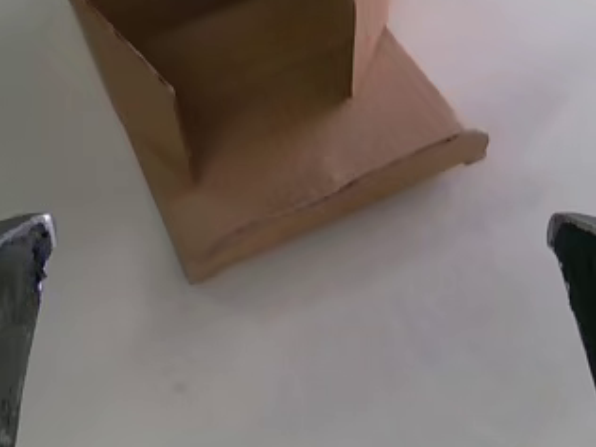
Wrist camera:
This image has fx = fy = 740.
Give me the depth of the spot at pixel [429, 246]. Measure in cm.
21.2 cm

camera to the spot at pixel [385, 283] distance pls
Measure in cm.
20.8 cm

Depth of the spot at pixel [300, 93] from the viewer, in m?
0.228 m

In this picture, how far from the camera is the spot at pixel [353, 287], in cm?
20.9 cm

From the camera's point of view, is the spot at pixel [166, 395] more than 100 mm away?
yes

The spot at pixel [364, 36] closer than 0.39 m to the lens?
yes

